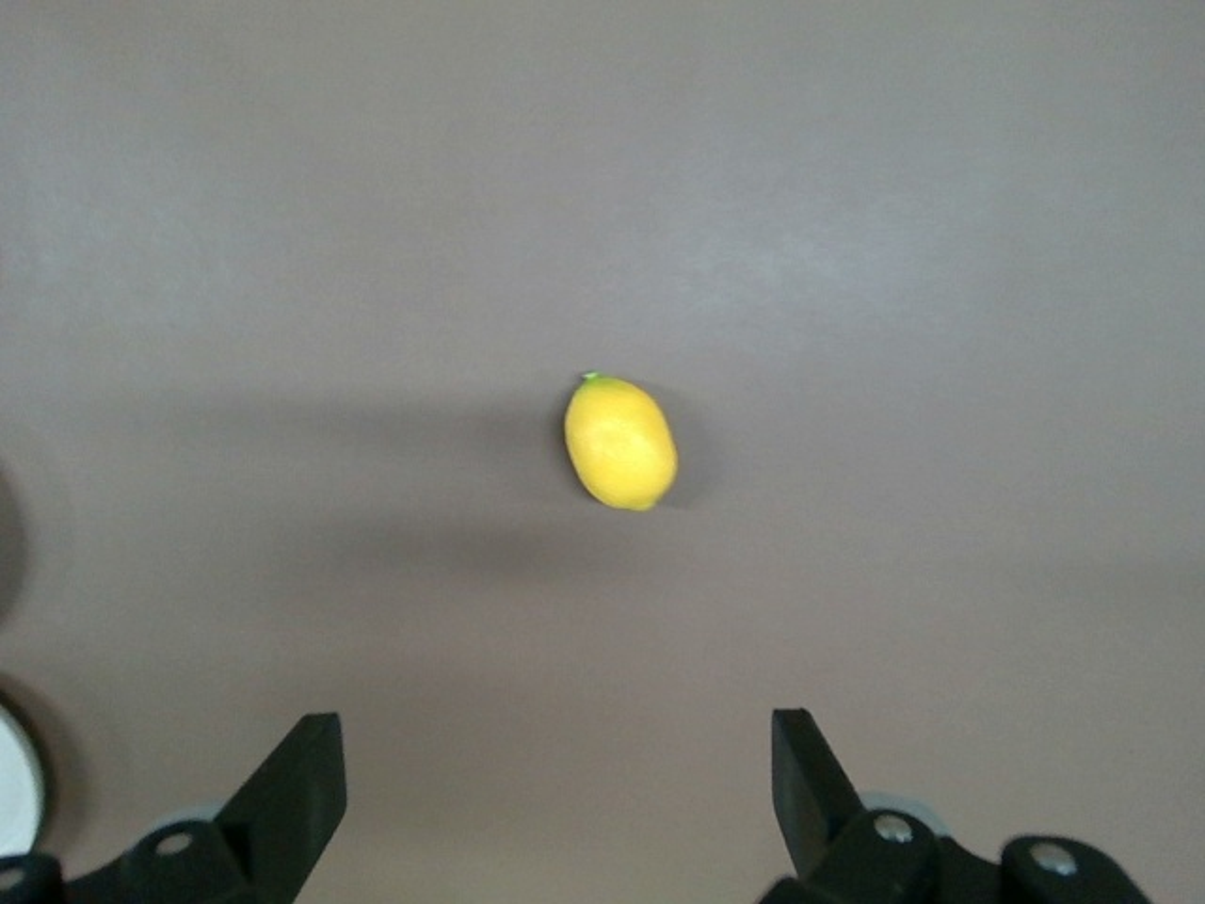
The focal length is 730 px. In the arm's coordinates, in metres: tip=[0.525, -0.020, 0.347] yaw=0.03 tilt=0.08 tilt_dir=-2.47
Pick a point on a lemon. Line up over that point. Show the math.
Lemon: pixel (616, 432)
Spot straight below the gripper: (614, 479)
Offset right in the image: about 0.002 m
Offset up in the image: about 0.029 m
Image right, in the arm's axes = (cos(yaw), sin(yaw)) = (cos(0.03), sin(0.03)) = (1.000, 0.030)
Image up, in the arm's axes = (-sin(yaw), cos(yaw)) = (-0.030, 1.000)
Move = offset right * image right + offset up * image up = 0.002 * (1.000, 0.030) + 0.029 * (-0.030, 1.000) = (0.001, 0.029) m
New position = tip + move = (0.525, -0.020) + (0.001, 0.029) = (0.526, 0.009) m
Distance to move = sqrt(0.001^2 + 0.029^2) = 0.029 m
Lined up before the move (within 0.02 m)? 0.029 >= 0.02, so no
